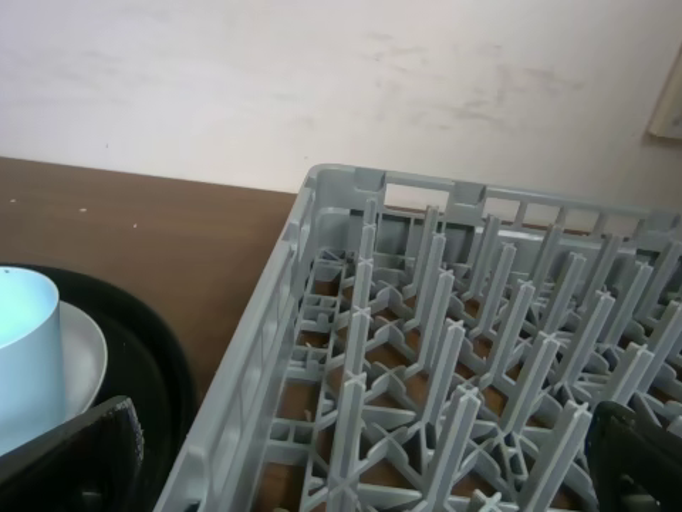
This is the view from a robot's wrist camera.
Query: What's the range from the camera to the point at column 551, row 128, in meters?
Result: 0.557 m
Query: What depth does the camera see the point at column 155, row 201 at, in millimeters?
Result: 563 mm
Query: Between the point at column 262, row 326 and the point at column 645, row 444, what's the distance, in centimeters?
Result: 18.4 cm
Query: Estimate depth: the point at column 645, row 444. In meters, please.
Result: 0.075 m
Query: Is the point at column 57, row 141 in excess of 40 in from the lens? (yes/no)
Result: No
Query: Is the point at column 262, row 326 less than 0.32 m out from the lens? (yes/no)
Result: Yes
